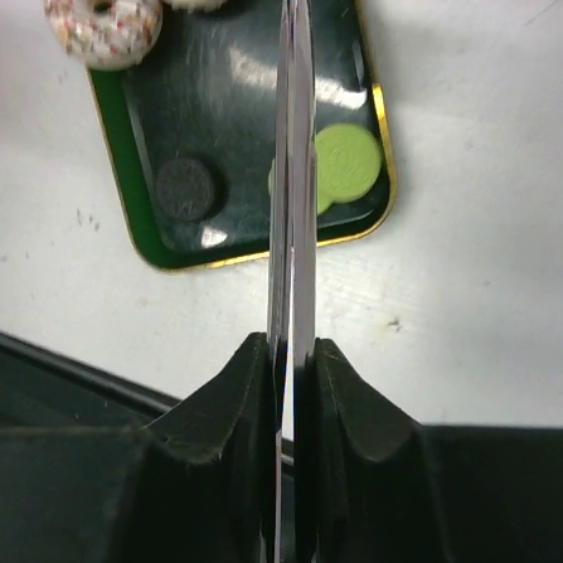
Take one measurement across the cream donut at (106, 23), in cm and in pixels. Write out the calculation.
Real span ≈ 6.2 cm
Opposite edges: (51, 25), (160, 25)
Span in the image = 160 - 51 = 109 px
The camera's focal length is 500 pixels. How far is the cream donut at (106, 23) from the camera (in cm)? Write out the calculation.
Depth = focal length * real span / span in the image = 500 * 6.2 / 109 = 28.4 cm
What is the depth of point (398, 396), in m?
0.325
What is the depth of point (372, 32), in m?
0.285
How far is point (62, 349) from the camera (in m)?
0.407
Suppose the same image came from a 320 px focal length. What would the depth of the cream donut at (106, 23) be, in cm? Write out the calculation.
Depth = focal length * real span / span in the image = 320 * 6.2 / 109 = 18.2 cm
